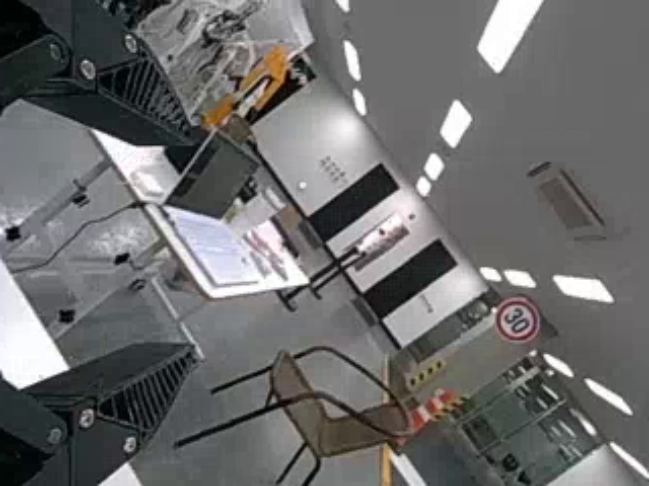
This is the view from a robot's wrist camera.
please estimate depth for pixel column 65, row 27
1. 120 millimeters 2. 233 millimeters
1.
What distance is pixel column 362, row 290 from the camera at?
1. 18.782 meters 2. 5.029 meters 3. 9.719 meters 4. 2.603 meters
3.
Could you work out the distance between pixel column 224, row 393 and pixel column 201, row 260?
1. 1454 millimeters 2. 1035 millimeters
1.
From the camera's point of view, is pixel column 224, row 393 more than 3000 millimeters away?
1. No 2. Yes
1.
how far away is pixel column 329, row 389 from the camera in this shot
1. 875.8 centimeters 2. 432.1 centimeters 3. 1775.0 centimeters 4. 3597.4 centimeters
2.
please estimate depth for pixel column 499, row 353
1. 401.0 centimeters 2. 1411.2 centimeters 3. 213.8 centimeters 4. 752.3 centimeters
4.
